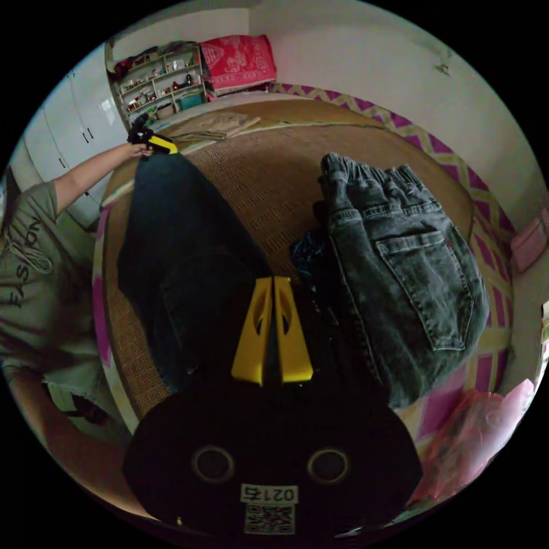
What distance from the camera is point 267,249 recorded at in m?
0.34

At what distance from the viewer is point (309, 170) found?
462 mm

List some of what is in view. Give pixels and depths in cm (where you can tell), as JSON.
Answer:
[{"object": "pink plastic bag", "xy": [475, 440]}, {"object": "jeans", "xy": [171, 229], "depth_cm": 35.9}]

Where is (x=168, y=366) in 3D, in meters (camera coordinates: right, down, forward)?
(-0.187, 0.154, 0.224)

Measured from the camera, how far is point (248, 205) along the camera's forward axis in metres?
0.40

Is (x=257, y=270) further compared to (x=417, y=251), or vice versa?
(x=257, y=270)

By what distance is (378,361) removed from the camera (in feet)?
0.50

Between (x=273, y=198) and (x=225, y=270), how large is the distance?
0.25 meters

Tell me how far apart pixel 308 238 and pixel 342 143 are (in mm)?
690

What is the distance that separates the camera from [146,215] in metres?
0.39

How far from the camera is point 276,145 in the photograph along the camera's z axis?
53.6 centimetres

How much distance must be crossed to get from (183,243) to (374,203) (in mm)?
387

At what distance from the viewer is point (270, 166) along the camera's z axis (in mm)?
468

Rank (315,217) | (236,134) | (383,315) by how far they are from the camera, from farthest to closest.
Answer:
(236,134) > (315,217) > (383,315)

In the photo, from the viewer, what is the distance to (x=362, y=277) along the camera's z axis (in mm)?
193

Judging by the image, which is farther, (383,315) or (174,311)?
(174,311)

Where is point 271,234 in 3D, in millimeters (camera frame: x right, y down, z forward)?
(-8, -99, 359)

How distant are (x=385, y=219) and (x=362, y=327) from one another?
158 mm
